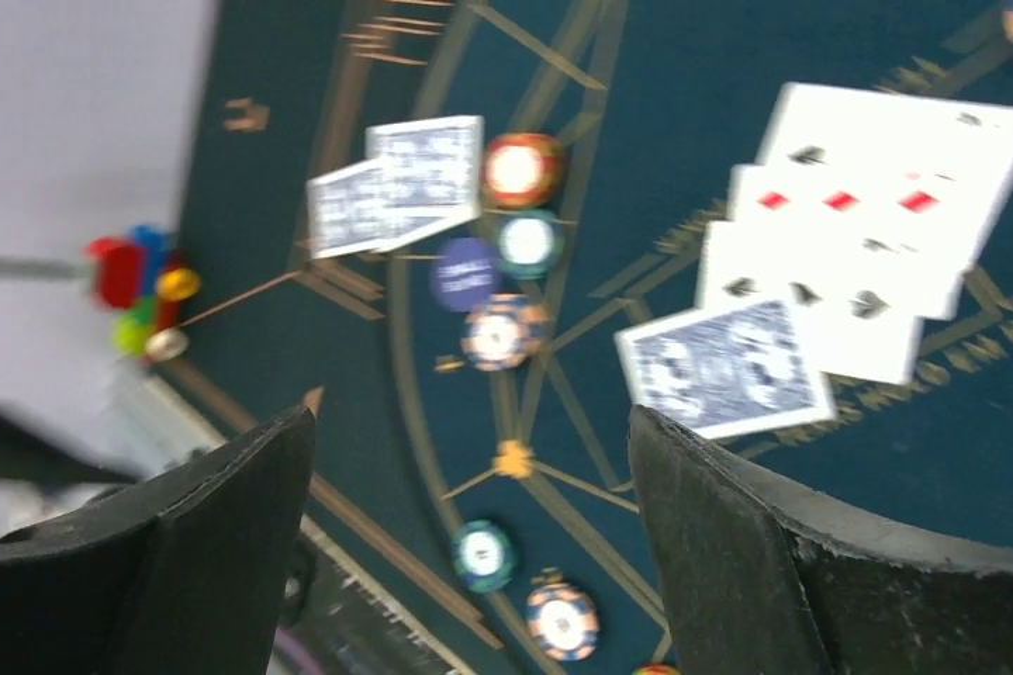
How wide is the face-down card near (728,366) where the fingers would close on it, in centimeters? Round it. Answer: About 6cm, judging by the image.
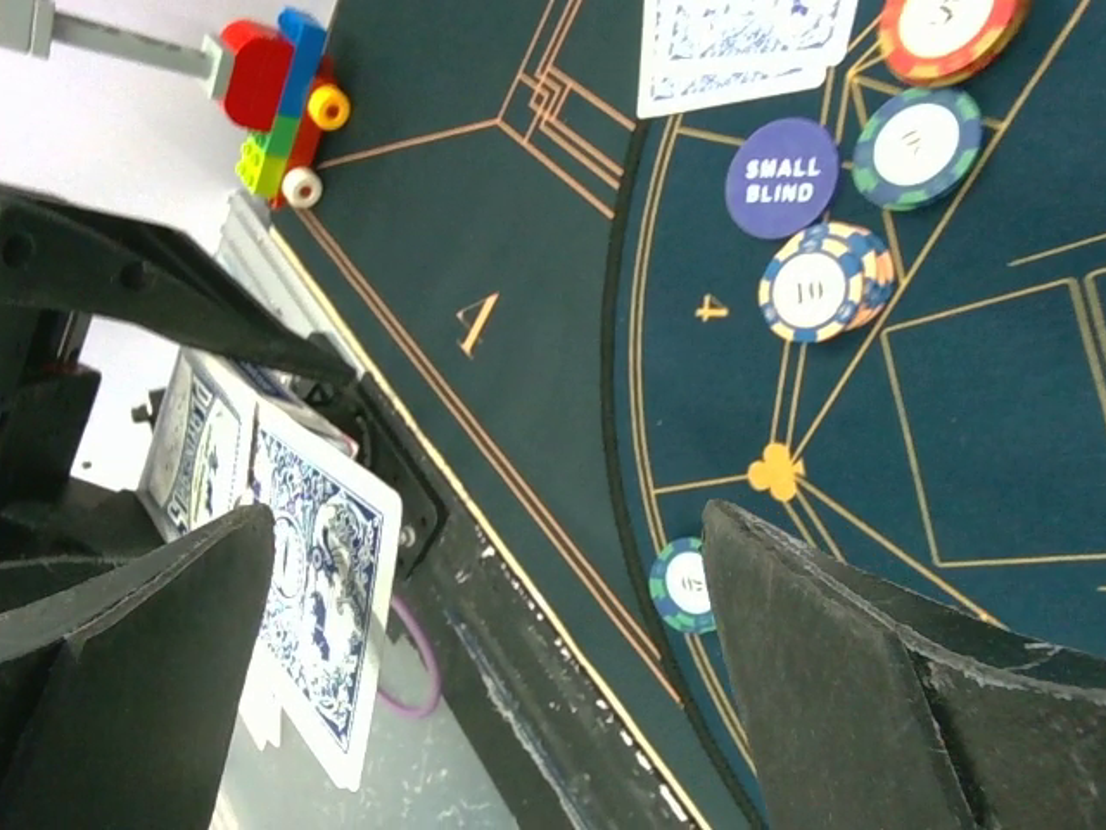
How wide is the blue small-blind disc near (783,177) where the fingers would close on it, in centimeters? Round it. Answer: About 5cm, judging by the image.
